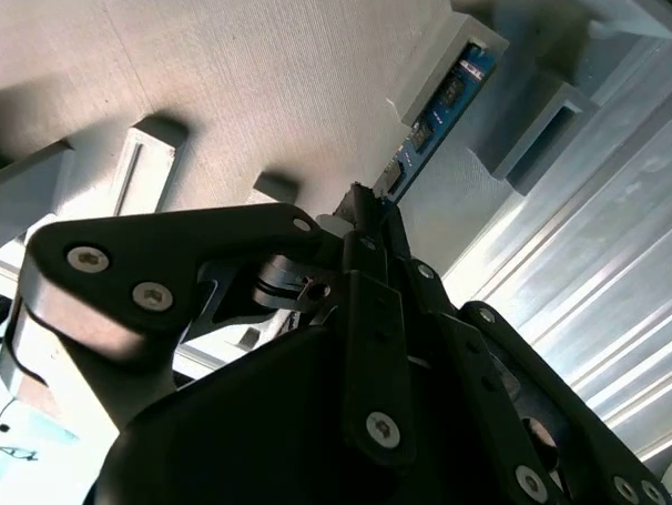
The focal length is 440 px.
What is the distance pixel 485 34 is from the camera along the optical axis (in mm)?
124

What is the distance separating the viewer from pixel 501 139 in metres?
0.150

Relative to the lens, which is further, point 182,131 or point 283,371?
point 182,131

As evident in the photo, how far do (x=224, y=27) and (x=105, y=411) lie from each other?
0.125 meters

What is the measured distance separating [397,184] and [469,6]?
0.201 feet

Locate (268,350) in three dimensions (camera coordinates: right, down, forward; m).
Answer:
(-0.012, 0.018, 0.081)

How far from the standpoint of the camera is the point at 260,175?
0.172 m

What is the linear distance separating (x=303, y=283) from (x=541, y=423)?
0.067 meters

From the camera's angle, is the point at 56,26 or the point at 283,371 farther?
the point at 56,26

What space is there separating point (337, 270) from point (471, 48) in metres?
0.080

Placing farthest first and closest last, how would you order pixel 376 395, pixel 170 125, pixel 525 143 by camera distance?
pixel 170 125
pixel 525 143
pixel 376 395

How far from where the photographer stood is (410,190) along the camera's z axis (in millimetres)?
173

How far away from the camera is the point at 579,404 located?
0.103m

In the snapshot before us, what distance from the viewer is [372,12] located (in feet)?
0.463

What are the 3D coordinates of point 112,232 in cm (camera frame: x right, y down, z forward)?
(-4.3, -0.4, 8.4)

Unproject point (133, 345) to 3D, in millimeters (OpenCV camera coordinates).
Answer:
(-33, 15, 71)

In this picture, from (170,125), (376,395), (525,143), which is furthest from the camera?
(170,125)

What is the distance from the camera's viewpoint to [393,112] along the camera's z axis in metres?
0.158

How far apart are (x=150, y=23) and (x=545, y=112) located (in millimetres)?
130

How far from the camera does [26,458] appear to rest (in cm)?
155.7

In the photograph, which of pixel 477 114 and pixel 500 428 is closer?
pixel 500 428

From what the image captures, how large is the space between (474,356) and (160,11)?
0.142 metres

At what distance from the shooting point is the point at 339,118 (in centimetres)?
15.9
